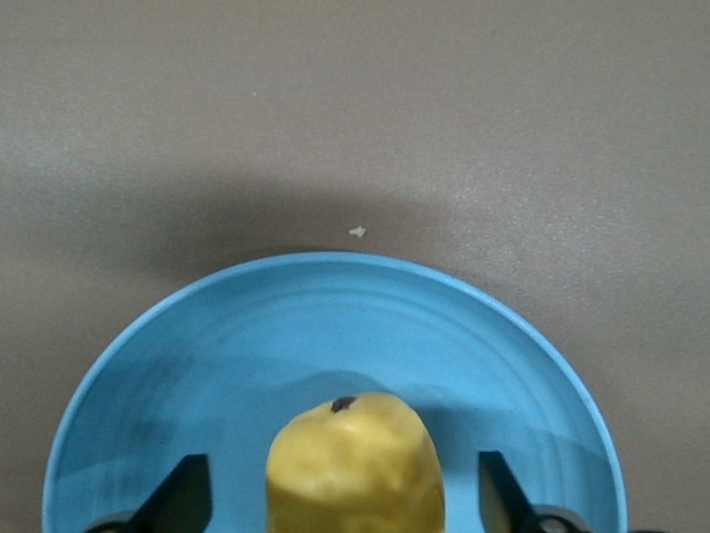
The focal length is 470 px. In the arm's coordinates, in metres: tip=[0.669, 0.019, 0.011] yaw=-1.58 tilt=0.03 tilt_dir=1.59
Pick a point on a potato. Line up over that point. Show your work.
Potato: pixel (355, 491)
Spot straight below the gripper: (344, 464)
Error right in the image ≈ 0.006 m
Error up in the image ≈ 0.010 m, after correcting for the viewing angle (in raw pixels, the point is below the landing spot)
Image right, in the arm's axes = (cos(yaw), sin(yaw)) = (cos(-1.58), sin(-1.58)) = (-0.009, -1.000)
Image up, in the arm's axes = (-sin(yaw), cos(yaw)) = (1.000, -0.009)
Move = error right × image right + error up × image up = 0.006 × (-0.009, -1.000) + 0.010 × (1.000, -0.009) = (0.010, -0.006) m
Target = tip + move = (0.669, 0.019) + (0.010, -0.006) = (0.679, 0.013) m
Distance to move = √(0.010² + (-0.006)²) = 0.012 m
Already lined up (within 0.02 m)? 0.012 < 0.02, so yes
